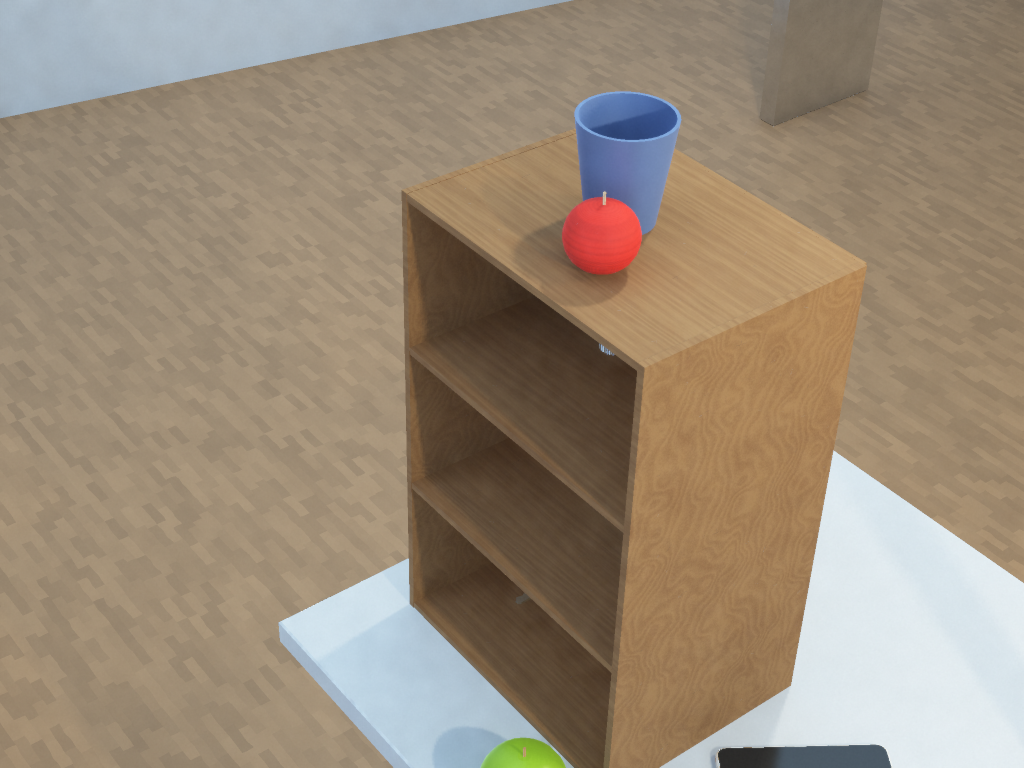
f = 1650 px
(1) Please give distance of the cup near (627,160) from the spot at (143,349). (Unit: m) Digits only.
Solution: 2.01
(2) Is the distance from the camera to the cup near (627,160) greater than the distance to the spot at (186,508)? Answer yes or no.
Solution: No
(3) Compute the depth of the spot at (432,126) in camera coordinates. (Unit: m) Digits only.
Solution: 3.84
